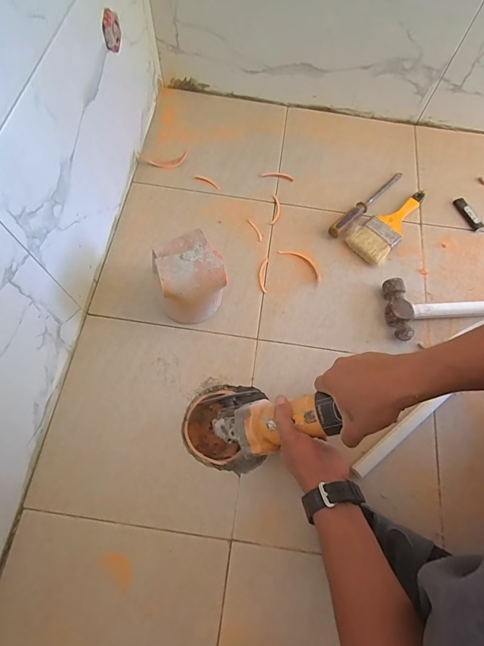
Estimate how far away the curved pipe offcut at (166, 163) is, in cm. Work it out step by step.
Edges: (138, 160), (186, 156)
Physical span across the line of sight ≈ 10.2 cm
Span in the image = sqrt((186 - 138)^2 + (160 - 156)^2) = 48 px
Focal length ≈ 340 px
Depth = focal length * physical span / span in the image = 340 * 10.2 / 48 = 72.2 cm
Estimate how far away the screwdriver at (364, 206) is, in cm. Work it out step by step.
Edges: (329, 235), (400, 173)
Physical span across the line of sight ≈ 19.3 cm
Span in the image = sqrt((400 - 329)^2 + (235 - 173)^2) = 94 px
Depth = focal length * physical span / span in the image = 340 * 19.3 / 94 = 69.8 cm
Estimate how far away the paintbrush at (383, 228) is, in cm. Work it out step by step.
Edges: (421, 191), (367, 263)
Physical span across the line of sight ≈ 18.2 cm
Span in the image = sqrt((421 - 367)^2 + (263 - 191)^2) = 90 px
Depth = focal length * physical span / span in the image = 340 * 18.2 / 90 = 68.8 cm
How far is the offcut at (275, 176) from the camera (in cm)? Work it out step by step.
Edges: (261, 175), (294, 180)
Physical span across the line of sight ≈ 7.2 cm
Span in the image = sqrt((294 - 261)^2 + (180 - 175)^2) = 33 px
Depth = focal length * physical span / span in the image = 340 * 7.2 / 33 = 74.2 cm
